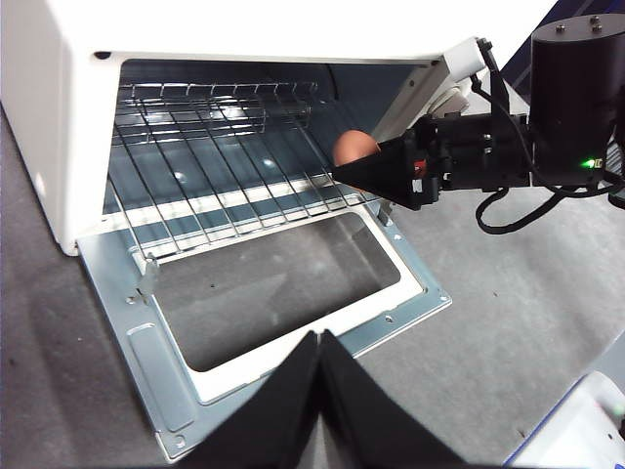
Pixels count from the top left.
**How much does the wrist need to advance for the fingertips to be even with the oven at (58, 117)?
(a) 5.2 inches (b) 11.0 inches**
a

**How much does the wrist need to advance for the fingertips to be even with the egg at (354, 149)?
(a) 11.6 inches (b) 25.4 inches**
a

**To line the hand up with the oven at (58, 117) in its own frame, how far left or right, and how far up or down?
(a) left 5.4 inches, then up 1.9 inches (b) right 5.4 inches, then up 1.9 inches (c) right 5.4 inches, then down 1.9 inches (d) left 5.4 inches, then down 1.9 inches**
a

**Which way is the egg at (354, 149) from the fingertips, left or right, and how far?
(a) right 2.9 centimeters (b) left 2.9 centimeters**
a

